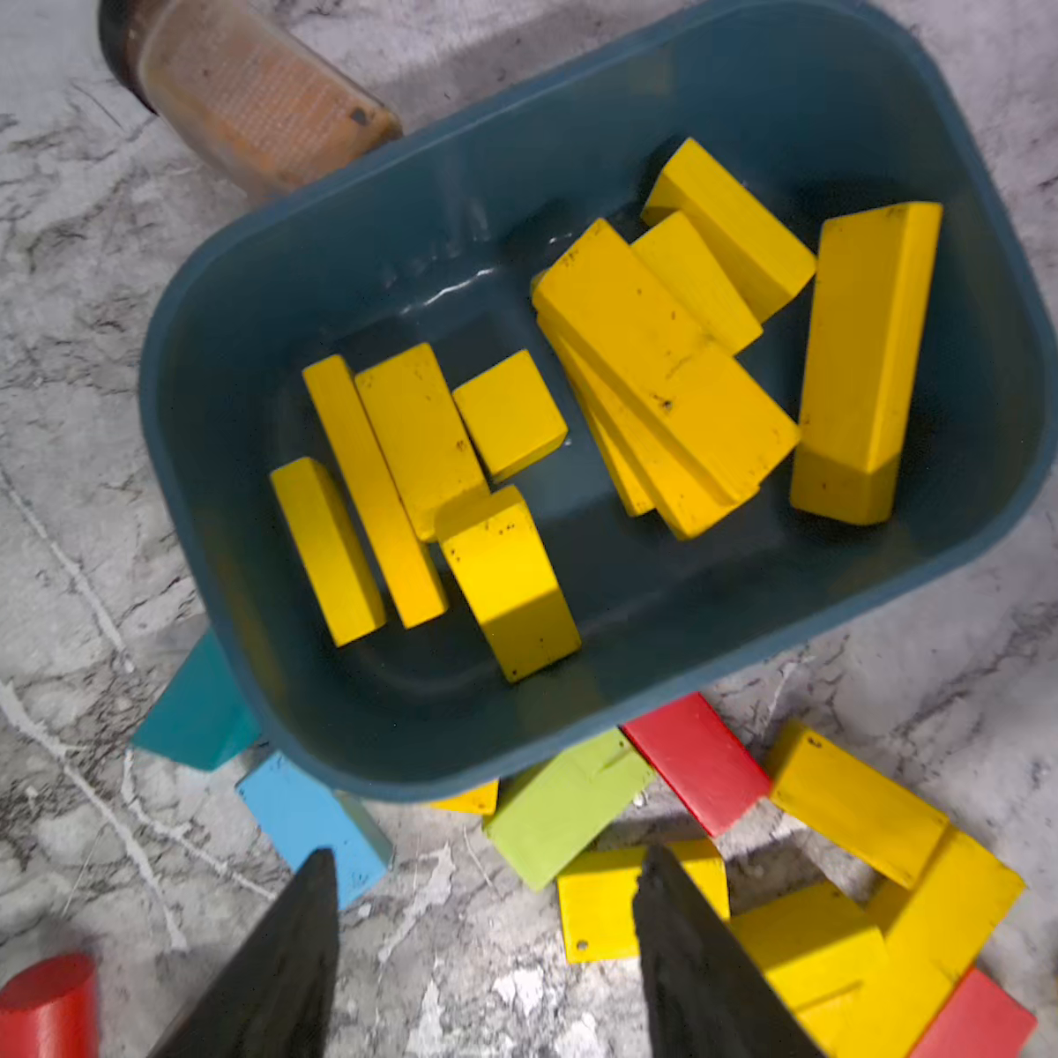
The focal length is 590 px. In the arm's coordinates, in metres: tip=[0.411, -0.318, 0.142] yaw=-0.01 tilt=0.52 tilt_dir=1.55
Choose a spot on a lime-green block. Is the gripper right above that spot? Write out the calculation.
Lime-green block: at (561, 802)
Going straight down, the gripper lands at: (475, 741)
Offset right in the image ≈ 0.030 m
Offset up in the image ≈ -0.031 m
Image right, in the arm's axes = (cos(yaw), sin(yaw)) = (cos(-0.01), sin(-0.01)) = (1.000, -0.010)
Image up, in the arm's axes = (-sin(yaw), cos(yaw)) = (0.010, 1.000)
Move = offset right * image right + offset up * image up = 0.030 * (1.000, -0.010) + (-0.031) * (0.010, 1.000) = (0.030, -0.031) m
Goal = tip + move = (0.411, -0.318) + (0.030, -0.031) = (0.441, -0.349) m
Length of the move = sqrt(0.030^2 + (-0.031)^2) = 0.043 m
Lined up (within 0.02 m)? 0.043 >= 0.02, so no
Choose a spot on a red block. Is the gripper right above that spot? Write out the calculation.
Red block: at (684, 740)
Going straight down, the gripper lands at: (475, 741)
Offset right in the image ≈ 0.073 m
Offset up in the image ≈ -0.009 m
Image right, in the arm's axes = (cos(yaw), sin(yaw)) = (cos(-0.01), sin(-0.01)) = (1.000, -0.010)
Image up, in the arm's axes = (-sin(yaw), cos(yaw)) = (0.010, 1.000)
Move = offset right * image right + offset up * image up = 0.073 * (1.000, -0.010) + (-0.009) * (0.010, 1.000) = (0.073, -0.010) m
Goal = tip + move = (0.411, -0.318) + (0.073, -0.010) = (0.484, -0.328) m
Length of the move = sqrt(0.073^2 + (-0.010)^2) = 0.074 m
Lined up (within 0.02 m)? 0.074 >= 0.02, so no
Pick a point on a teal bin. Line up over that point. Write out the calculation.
Teal bin: at (391, 258)
Going straight down, the gripper lands at: (475, 741)
Offset right in the image ≈ -0.028 m
Offset up in the image ≈ 0.146 m
Image right, in the arm's axes = (cos(yaw), sin(yaw)) = (cos(-0.01), sin(-0.01)) = (1.000, -0.010)
Image up, in the arm's axes = (-sin(yaw), cos(yaw)) = (0.010, 1.000)
Move = offset right * image right + offset up * image up = -0.028 * (1.000, -0.010) + 0.146 * (0.010, 1.000) = (-0.027, 0.146) m
Goal = tip + move = (0.411, -0.318) + (-0.027, 0.146) = (0.384, -0.172) m
Length of the move = sqrt((-0.027)^2 + 0.146^2) = 0.148 m
Lined up to begin with (within 0.02 m)? 0.148 >= 0.02, so no
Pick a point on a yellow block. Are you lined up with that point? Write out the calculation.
Yellow block: at (878, 248)
Going straight down, the gripper lands at: (475, 741)
Offset right in the image ≈ 0.117 m
Offset up in the image ≈ 0.133 m
Image right, in the arm's axes = (cos(yaw), sin(yaw)) = (cos(-0.01), sin(-0.01)) = (1.000, -0.010)
Image up, in the arm's axes = (-sin(yaw), cos(yaw)) = (0.010, 1.000)
Move = offset right * image right + offset up * image up = 0.117 * (1.000, -0.010) + 0.133 * (0.010, 1.000) = (0.118, 0.132) m
Goal = tip + move = (0.411, -0.318) + (0.118, 0.132) = (0.529, -0.186) m
Length of the move = sqrt(0.118^2 + 0.132^2) = 0.177 m
Lined up (within 0.02 m)? 0.177 >= 0.02, so no
